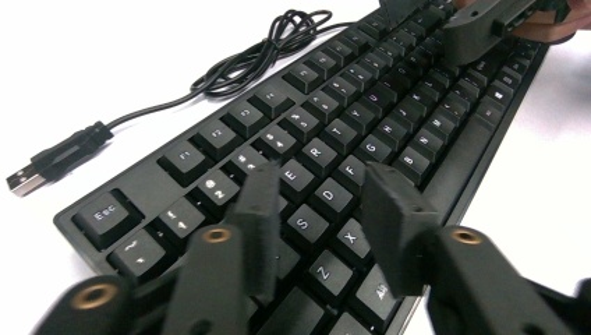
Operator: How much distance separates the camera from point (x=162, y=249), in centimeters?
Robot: Approximately 11.1 cm
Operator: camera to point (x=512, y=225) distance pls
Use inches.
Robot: Approximately 6.4 in
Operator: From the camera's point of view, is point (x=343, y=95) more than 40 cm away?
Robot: Nope
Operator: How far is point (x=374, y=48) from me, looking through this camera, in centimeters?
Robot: Approximately 20.8 cm
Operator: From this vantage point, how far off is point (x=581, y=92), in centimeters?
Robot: Approximately 25.1 cm
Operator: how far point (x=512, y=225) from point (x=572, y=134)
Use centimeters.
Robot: Approximately 11.3 cm
